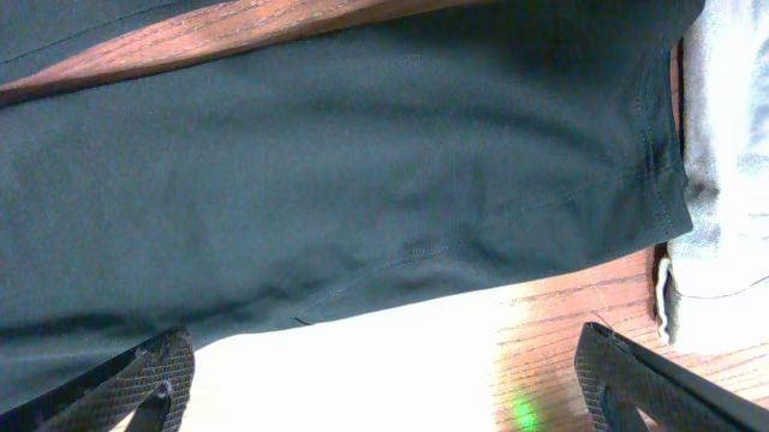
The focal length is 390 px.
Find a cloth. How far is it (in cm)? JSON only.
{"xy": [362, 169], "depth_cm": 18.1}
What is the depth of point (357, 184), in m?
0.184
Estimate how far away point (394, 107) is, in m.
0.171
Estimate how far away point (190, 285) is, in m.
0.205
